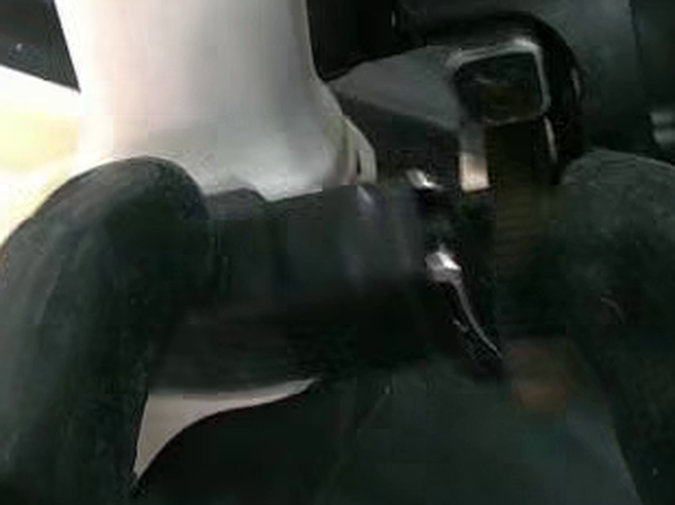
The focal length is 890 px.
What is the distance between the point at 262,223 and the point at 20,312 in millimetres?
50

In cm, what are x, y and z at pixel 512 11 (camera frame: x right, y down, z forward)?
(2.1, -3.0, 10.7)

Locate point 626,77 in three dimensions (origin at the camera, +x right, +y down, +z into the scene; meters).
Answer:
(0.035, -0.021, 0.107)

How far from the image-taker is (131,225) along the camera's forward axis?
0.080 meters

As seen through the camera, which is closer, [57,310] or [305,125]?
[57,310]

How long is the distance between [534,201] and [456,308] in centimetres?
1.6

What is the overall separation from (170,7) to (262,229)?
3.1cm

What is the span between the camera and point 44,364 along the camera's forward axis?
62 millimetres

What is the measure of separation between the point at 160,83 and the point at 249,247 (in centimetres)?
2.7

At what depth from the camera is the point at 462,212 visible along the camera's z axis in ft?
0.356

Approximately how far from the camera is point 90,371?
67 mm

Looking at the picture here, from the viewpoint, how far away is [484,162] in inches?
4.41

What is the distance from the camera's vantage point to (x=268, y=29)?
0.118 metres

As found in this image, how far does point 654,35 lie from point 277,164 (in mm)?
53

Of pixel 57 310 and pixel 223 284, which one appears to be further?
pixel 223 284

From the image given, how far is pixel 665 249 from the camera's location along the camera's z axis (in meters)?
0.073

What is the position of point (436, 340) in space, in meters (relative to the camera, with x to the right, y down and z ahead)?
(0.012, 0.010, 0.109)

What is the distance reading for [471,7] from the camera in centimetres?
10.8

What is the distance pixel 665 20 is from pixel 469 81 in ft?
0.079

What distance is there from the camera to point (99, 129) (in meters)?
0.127
